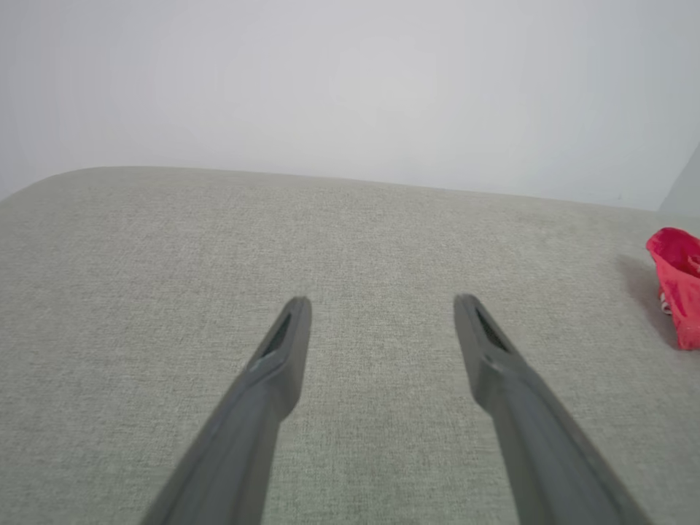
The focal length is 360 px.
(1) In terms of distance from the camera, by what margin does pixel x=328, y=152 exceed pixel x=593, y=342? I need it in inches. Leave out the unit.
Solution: 14.4
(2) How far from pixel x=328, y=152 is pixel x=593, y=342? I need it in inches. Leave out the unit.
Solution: 19.1
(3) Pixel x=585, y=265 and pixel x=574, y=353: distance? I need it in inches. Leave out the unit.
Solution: 4.7
